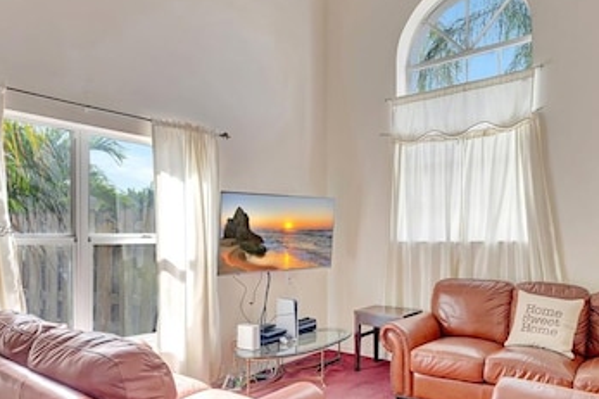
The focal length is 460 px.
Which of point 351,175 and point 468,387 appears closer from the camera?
point 468,387

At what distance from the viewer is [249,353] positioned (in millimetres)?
3158

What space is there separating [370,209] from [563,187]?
1734 mm

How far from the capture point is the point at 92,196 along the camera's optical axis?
322 centimetres

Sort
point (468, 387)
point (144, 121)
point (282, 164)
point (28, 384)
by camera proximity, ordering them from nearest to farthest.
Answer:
point (28, 384), point (468, 387), point (144, 121), point (282, 164)

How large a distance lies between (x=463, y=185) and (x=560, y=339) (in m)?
1.48

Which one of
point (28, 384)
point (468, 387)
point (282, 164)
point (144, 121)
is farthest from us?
point (282, 164)

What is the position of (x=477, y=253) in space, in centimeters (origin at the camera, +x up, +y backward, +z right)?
(-46, -373, 152)

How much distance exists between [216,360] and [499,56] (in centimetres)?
345

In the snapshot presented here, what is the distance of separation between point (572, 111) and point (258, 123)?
8.40 feet

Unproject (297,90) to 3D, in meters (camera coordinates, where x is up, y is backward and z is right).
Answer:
(1.04, -4.58, 0.01)

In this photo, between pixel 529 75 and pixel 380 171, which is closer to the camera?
pixel 529 75

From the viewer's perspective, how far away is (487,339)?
127 inches

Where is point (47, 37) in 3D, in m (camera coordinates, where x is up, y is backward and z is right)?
(0.95, -2.95, -1.47)

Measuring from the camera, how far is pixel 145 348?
4.96ft

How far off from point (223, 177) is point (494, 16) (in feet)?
8.97

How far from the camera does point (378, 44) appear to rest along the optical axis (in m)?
4.54

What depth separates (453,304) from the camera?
3.44 meters

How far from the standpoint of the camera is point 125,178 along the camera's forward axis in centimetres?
339

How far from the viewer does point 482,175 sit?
372cm

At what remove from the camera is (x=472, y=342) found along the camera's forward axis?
10.1ft

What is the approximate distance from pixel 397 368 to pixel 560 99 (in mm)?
2400

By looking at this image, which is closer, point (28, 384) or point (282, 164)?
point (28, 384)
